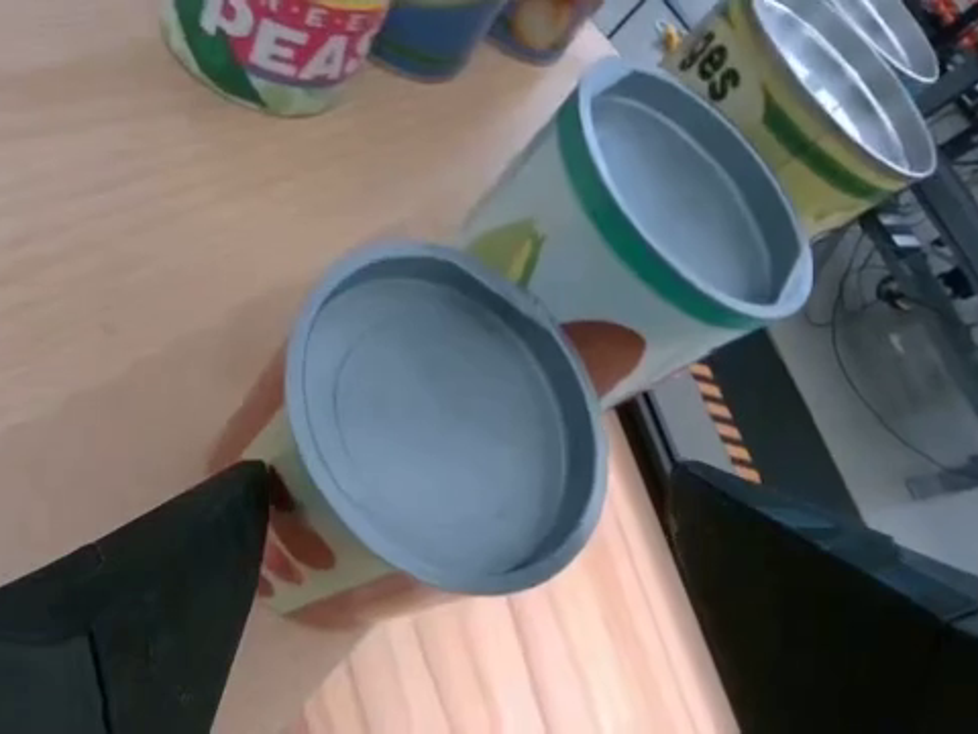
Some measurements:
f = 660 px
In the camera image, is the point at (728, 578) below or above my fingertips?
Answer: below
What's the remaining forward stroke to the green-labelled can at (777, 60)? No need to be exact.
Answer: ~7 cm
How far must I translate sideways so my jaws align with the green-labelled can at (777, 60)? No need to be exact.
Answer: 7 cm right
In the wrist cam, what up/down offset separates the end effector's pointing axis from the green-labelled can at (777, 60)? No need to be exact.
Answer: 7 cm up
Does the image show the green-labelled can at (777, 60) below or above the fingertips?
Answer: above
